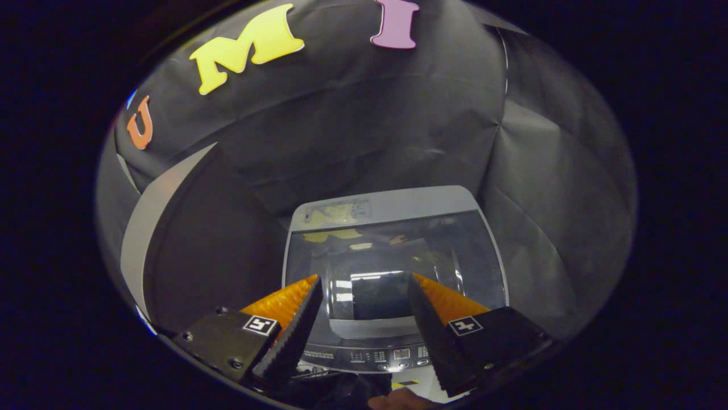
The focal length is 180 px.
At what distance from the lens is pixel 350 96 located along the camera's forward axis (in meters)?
0.443

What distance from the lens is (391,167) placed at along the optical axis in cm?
70.9

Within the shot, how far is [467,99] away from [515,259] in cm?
66.3

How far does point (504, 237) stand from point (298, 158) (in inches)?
33.12

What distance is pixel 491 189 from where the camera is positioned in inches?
22.56

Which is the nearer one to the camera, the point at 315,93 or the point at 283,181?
the point at 315,93

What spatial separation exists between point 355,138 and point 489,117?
46.6cm

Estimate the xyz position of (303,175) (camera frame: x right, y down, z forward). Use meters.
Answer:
(-0.259, -0.148, 0.680)

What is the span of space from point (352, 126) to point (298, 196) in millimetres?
431

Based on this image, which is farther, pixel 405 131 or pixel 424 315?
pixel 405 131

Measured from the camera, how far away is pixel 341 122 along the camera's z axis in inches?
20.43

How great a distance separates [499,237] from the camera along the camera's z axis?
579 mm

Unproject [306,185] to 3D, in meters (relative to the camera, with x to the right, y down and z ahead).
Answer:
(-0.263, -0.106, 0.738)

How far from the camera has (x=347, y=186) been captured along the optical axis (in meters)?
0.781

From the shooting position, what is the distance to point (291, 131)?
1.656 feet

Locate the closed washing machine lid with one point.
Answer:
(392, 256)

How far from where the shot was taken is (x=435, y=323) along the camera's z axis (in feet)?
0.260

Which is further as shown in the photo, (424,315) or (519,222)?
(519,222)
